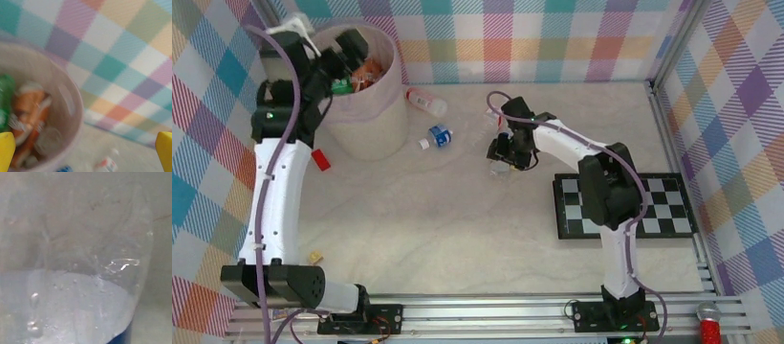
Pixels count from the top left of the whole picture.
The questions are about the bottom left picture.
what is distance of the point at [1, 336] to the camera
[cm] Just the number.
6.2
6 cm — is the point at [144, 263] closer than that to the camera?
no
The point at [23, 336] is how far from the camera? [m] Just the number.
0.063
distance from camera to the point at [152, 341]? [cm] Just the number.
12.2
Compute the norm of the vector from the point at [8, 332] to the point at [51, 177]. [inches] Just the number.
2.8
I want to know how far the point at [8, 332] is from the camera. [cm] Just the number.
6.3
